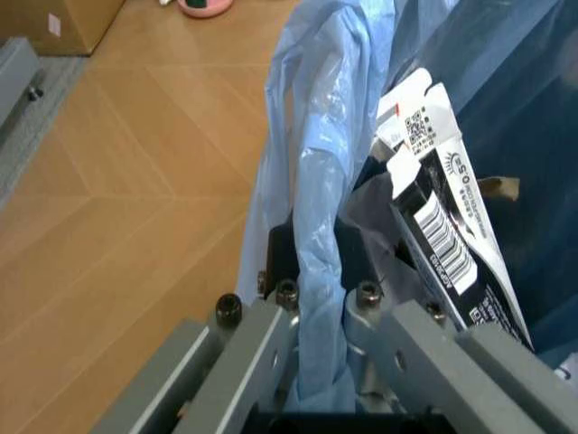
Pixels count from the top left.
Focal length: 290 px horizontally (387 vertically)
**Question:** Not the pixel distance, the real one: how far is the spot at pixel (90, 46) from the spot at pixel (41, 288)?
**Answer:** 64.6cm.

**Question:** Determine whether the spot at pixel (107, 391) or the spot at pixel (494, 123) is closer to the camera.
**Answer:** The spot at pixel (494, 123).

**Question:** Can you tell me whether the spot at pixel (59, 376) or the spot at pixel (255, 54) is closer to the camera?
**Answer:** The spot at pixel (59, 376).

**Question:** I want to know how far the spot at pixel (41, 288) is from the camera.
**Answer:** 58.1cm.

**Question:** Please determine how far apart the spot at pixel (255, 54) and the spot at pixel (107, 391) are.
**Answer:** 77.1cm.

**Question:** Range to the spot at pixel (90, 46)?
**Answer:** 93.8cm.

